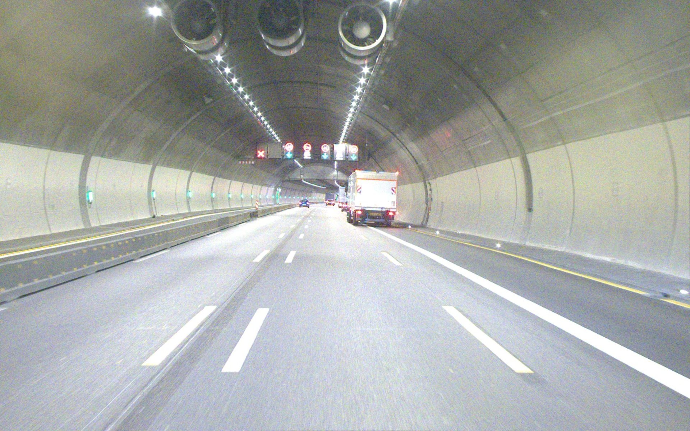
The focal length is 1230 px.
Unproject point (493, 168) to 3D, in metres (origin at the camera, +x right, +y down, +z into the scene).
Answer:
(6.40, -1.78, 52.34)

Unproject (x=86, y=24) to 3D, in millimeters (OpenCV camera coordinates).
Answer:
(-7233, -5235, 34729)

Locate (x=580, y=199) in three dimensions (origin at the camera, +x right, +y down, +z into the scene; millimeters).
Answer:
(6686, -339, 34682)

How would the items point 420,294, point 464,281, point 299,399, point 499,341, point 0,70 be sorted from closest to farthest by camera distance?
point 299,399
point 499,341
point 420,294
point 464,281
point 0,70

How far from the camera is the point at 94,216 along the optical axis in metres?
50.4

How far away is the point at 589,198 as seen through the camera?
110ft

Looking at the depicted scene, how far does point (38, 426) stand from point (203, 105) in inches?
2322

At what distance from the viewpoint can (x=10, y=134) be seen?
36619 mm

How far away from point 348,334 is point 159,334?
6.78 feet

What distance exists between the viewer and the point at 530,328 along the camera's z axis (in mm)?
14410

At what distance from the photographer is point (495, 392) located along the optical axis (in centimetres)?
969

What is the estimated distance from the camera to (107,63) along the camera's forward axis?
41.1m

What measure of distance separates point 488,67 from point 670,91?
50.7 feet

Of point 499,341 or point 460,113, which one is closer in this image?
point 499,341

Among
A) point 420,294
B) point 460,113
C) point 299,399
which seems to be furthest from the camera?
point 460,113

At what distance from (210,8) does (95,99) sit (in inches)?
314

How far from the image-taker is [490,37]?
3452cm

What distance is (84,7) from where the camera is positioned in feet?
109

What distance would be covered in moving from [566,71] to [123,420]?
23478mm

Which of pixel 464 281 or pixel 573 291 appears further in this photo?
pixel 464 281

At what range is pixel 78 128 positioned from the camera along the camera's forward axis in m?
44.9

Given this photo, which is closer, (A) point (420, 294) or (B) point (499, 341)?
(B) point (499, 341)

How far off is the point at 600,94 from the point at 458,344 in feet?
56.3
